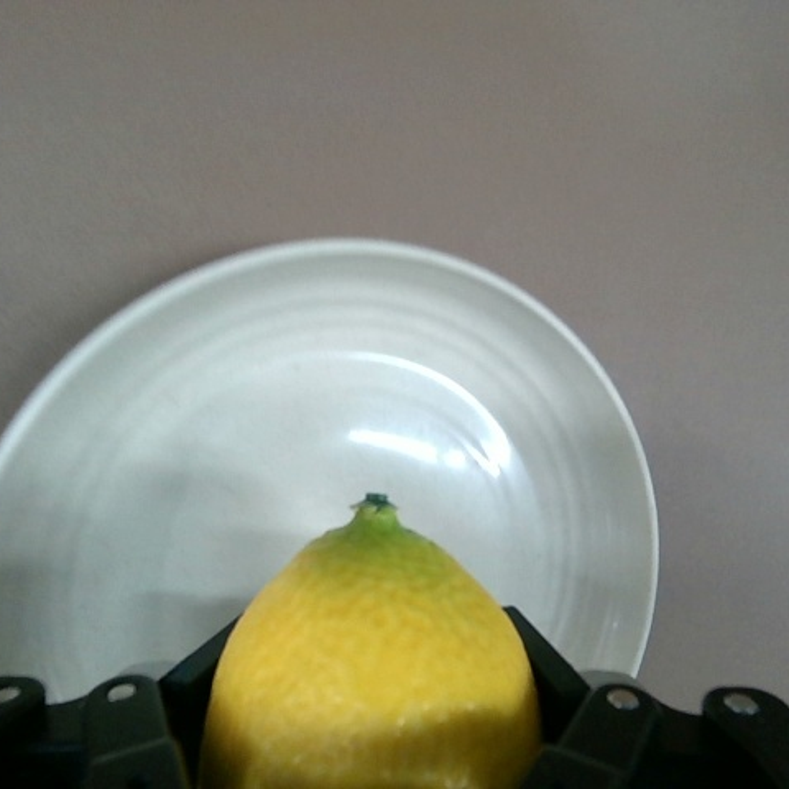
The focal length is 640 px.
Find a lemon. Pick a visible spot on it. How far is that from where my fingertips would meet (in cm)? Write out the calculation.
Where the fingertips would meet: pixel (387, 642), depth ≈ 16.4 cm
Lemon: pixel (373, 651), depth ≈ 10.0 cm
Ahead = object depth - fingertip depth = 10.0 - 16.4 = -6.4 cm
Right of the fingertips ≈ 0.2 cm
Down from the fingertips ≈ -2.3 cm
Straight-line distance = √(ahead² + right² + down²) = √((-6.4)² + 0.2² + (-2.3)²) = 6.8 cm
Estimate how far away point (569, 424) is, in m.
0.200
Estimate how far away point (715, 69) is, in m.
0.237
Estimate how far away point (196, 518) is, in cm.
17.2
